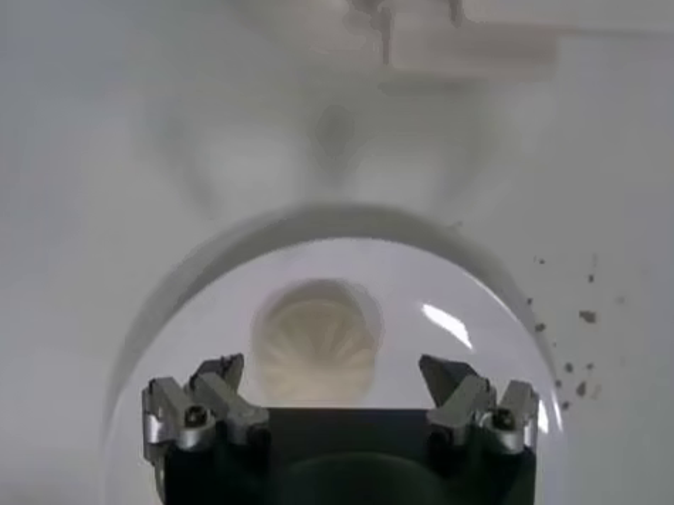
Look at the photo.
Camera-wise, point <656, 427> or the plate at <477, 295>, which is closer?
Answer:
The plate at <477, 295> is closer to the camera.
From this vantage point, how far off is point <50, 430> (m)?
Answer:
Depth: 0.291 metres.
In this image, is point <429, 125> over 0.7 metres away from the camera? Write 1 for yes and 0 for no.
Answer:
0
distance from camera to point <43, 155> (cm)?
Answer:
Estimated at 29.1 centimetres.
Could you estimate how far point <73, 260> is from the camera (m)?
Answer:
That's 0.295 metres.
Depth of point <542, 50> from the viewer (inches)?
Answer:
14.3 inches from the camera.
